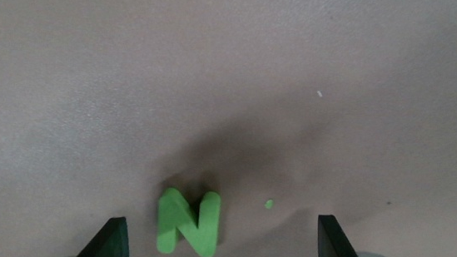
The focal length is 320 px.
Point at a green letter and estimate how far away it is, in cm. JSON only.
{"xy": [176, 214], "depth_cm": 15.5}
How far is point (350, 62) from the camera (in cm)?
14.7
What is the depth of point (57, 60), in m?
0.15
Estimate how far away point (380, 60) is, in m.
0.15
